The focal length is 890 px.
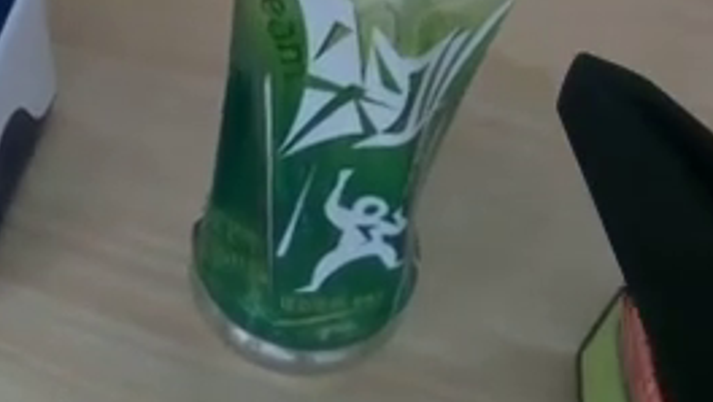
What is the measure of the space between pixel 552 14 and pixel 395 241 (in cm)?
22.3

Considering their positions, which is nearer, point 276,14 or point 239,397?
point 276,14

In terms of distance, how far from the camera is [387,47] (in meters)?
0.183

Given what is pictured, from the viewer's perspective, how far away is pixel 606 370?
0.912 ft

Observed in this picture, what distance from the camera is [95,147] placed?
1.076 ft

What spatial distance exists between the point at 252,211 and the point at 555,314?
130 mm

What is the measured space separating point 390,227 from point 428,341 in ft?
0.247

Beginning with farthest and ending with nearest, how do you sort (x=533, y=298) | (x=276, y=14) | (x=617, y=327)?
(x=533, y=298), (x=617, y=327), (x=276, y=14)

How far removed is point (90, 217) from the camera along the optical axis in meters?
0.307

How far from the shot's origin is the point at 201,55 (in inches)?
14.68

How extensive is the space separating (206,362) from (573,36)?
0.775 feet

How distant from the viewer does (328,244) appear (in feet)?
0.776

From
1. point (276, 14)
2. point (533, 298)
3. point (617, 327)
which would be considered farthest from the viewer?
point (533, 298)

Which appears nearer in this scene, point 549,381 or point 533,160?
point 549,381

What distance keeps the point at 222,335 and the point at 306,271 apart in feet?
0.174

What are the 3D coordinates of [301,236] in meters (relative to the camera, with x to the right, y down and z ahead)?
(-0.015, 0.009, 0.232)

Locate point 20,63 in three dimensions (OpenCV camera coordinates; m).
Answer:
(-0.112, -0.046, 0.278)

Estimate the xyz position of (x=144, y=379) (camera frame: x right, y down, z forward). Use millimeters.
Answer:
(-67, 56, 273)

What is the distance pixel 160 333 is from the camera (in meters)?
0.284

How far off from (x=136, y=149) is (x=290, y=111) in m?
0.146

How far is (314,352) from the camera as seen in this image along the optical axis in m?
0.270

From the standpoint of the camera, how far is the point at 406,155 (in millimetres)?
214
